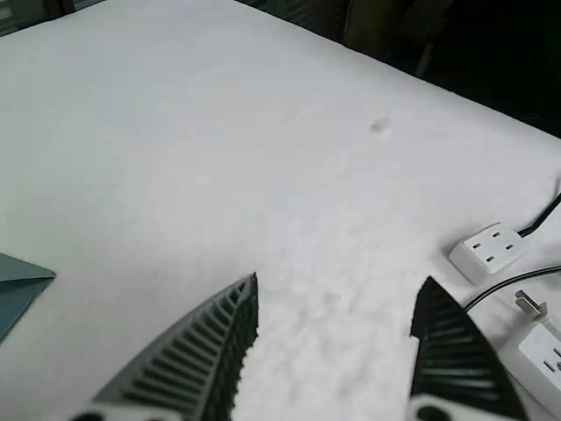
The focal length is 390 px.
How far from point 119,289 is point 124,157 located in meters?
0.115

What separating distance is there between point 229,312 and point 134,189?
20.8 centimetres

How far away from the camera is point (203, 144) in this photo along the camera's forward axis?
32.7 cm

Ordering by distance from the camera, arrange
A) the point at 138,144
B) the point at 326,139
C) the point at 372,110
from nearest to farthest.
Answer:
1. the point at 138,144
2. the point at 326,139
3. the point at 372,110

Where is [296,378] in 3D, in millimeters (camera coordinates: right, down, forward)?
(8, 92, 218)

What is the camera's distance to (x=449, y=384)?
85mm

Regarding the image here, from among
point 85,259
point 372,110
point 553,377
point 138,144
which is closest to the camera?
point 553,377

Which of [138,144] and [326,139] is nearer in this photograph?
[138,144]

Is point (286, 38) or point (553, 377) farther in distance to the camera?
point (286, 38)

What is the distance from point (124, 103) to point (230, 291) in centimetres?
28.9

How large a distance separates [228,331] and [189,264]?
0.161 metres

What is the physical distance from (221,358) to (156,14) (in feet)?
1.551

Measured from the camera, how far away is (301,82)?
404 mm

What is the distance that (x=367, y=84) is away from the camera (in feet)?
1.370

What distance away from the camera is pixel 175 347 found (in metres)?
0.093

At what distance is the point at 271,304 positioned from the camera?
9.59 inches

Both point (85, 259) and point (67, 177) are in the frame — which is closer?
point (85, 259)

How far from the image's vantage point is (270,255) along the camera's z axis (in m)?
0.266

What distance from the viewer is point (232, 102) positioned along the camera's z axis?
1.211 ft

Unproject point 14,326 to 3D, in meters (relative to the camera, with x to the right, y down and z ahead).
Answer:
(-0.146, 0.063, 0.217)

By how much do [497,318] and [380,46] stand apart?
2.499 ft

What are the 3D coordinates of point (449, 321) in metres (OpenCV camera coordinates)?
(0.043, 0.028, 0.103)

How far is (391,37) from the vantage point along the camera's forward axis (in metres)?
0.845
